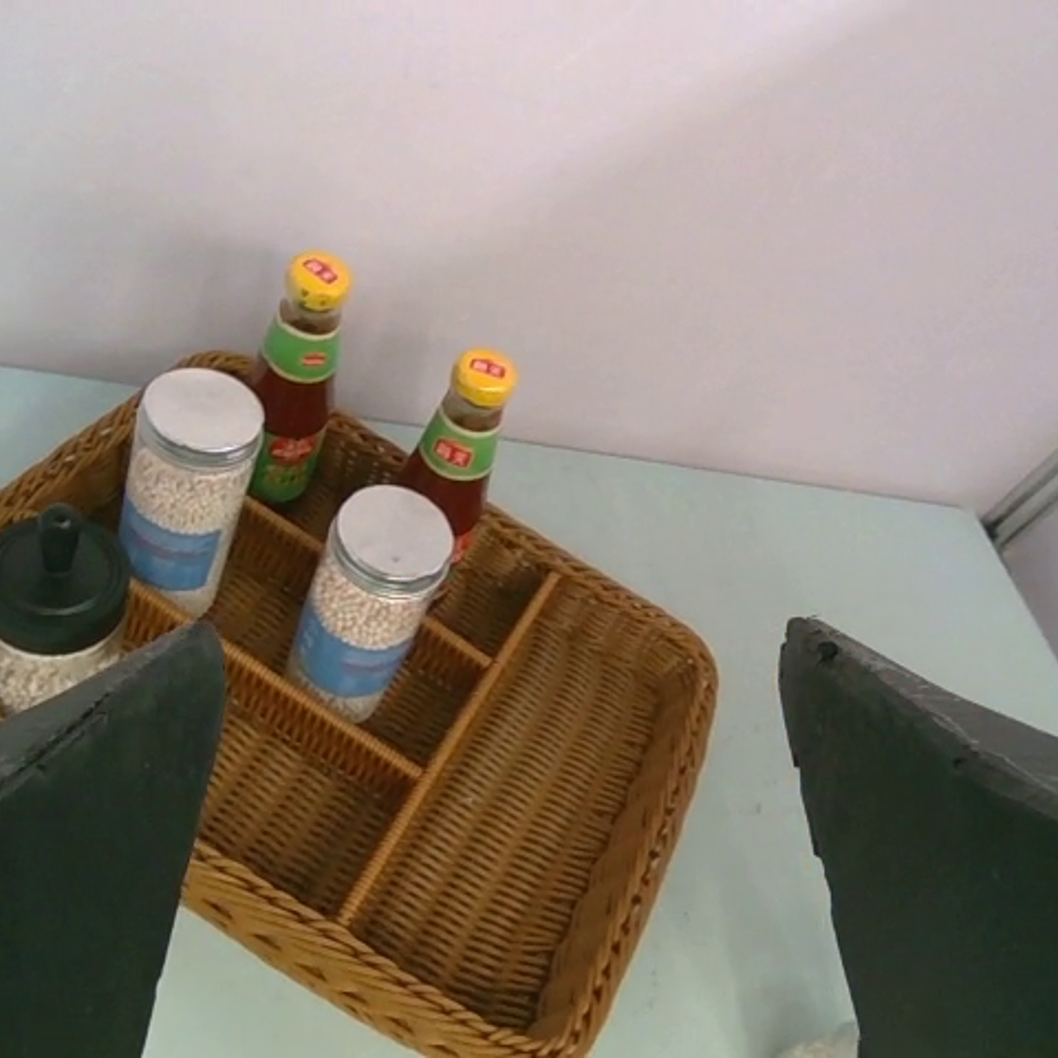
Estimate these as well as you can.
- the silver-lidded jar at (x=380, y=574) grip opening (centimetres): 5.5
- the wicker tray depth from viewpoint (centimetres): 51.5
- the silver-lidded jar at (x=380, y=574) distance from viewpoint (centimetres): 43.3
